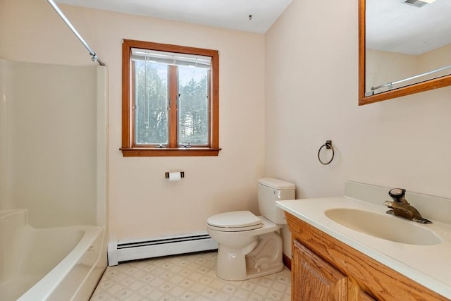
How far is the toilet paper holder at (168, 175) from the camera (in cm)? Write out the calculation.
Opposite edges: (164, 175), (184, 174)
Actual size ≈ 19.6 cm
Size in pixels = sqrt((184 - 164)^2 + (175 - 174)^2) = 20 px
Focal length ≈ 220 px
Depth = focal length * actual size / size in pixels = 220 * 19.6 / 20 = 215.6 cm
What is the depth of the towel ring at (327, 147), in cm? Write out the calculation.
Opposite edges: (326, 140), (326, 165)
Actual size ≈ 16.4 cm
Size in pixels = 165 - 140 = 25 px
Depth = focal length * actual size / size in pixels = 220 * 16.4 / 25 = 144.3 cm
